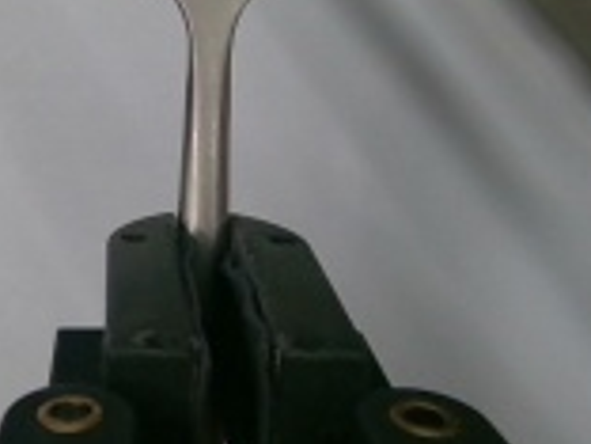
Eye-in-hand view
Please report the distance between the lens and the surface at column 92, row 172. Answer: 0.178m
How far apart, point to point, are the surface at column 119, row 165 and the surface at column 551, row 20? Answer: 0.100m
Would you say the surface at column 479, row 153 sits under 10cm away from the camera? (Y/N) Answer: N
